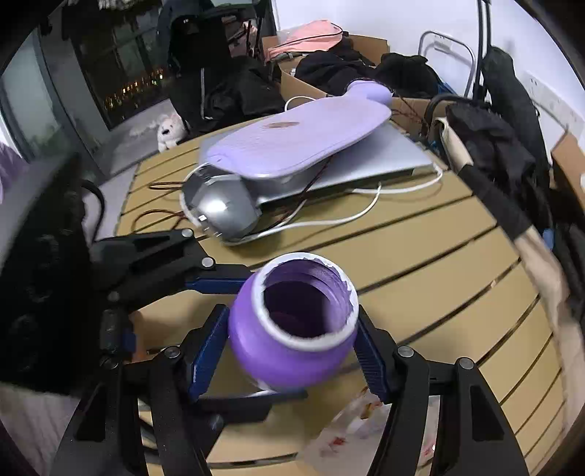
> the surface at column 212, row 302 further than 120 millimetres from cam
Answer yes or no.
yes
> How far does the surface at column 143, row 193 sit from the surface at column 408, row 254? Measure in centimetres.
My estimate is 39.8 centimetres.
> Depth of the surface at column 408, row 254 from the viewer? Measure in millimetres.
Looks like 201 millimetres.
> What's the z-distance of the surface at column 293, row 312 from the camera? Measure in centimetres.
Depth: 13.0 centimetres.
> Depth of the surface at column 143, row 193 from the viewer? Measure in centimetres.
About 31.9 centimetres.
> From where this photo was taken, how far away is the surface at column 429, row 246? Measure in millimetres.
I'd estimate 203 millimetres.
